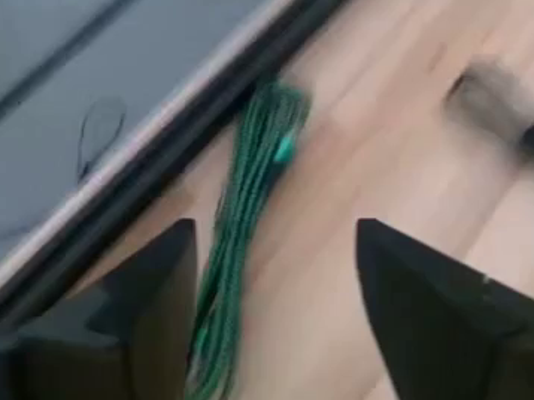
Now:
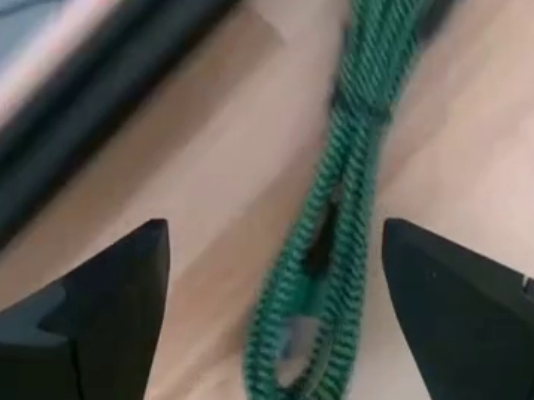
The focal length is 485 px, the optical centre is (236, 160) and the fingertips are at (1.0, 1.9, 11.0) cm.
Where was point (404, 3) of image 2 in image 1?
[253, 178]
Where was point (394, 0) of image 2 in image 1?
[248, 177]
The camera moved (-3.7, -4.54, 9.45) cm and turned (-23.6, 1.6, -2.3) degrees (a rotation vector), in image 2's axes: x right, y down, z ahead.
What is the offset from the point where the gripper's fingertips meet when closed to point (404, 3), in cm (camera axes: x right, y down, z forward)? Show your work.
In image 1: (253, 178)
Lens distortion: small
With the camera's turn undone = (253, 178) rotated by (23.6, -1.6, 2.3) degrees = (243, -30)
Parallax in x = 243 - 404 = -161 px
Pixels from centre = 243 - 236 = 7 px
Depth = (focal length * move right - pixels from centre * move ahead) / parallax = (485 * (-3.7) - 7 * 9.45) / (-161) = (-1794.5 - 66.15) / (-161) = -1860.65 / (-161) = 11.6 cm
Right of the camera = (x - centre x) * depth / focal length = (404 - 236) * 11.6 / 485 = 4.0 cm
Down from the camera = (y - centre y) * depth / focal length = (3 - 160) * 11.6 / 485 = -3.8 cm
Offset = (right, down, depth) - fingertips = (4.0, -3.8, 11.6) - (1.0, 1.9, 11.0) = (3.0, -5.7, 0.6) cm
Would the fingertips close on that exact spot? no
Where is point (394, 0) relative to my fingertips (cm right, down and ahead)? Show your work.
In image 1: (248, 177)
Lens distortion: small
With the camera's turn undone = (248, 177) rotated by (23.6, -1.6, 2.3) degrees = (238, -32)
Parallax in x = 238 - 394 = -156 px
Pixels from centre = 238 - 236 = 2 px
Depth = (focal length * move right - pixels from centre * move ahead) / parallax = (485 * (-3.7) - 2 * 9.45) / (-156) = (-1794.5 - 18.9) / (-156) = -1813.4 / (-156) = 11.6 cm
Right of the camera = (x - centre x) * depth / focal length = (394 - 236) * 11.6 / 485 = 3.8 cm
Down from the camera = (y - centre y) * depth / focal length = (0 - 160) * 11.6 / 485 = -3.8 cm
Offset = (right, down, depth) - fingertips = (3.8, -3.8, 11.6) - (1.0, 1.9, 11.0) = (2.8, -5.7, 0.6) cm
Would the fingertips close on that exact spot? no
